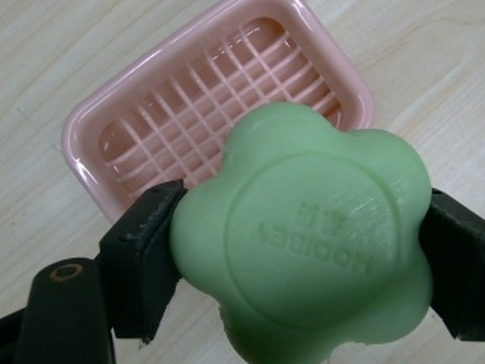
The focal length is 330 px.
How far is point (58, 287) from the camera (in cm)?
6.1
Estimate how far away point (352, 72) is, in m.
0.143
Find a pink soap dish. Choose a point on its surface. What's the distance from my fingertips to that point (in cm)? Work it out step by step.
Where the fingertips would meet: at (290, 204), depth ≈ 11.4 cm
Pink soap dish: at (256, 55), depth ≈ 16.2 cm
Ahead = object depth - fingertip depth = 16.2 - 11.4 = 4.8 cm
Right of the fingertips ≈ -1.2 cm
Down from the fingertips ≈ -7.0 cm
Straight-line distance = √(ahead² + right² + down²) = √(4.8² + (-1.2)² + (-7.0)²) = 8.6 cm
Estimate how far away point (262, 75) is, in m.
0.161
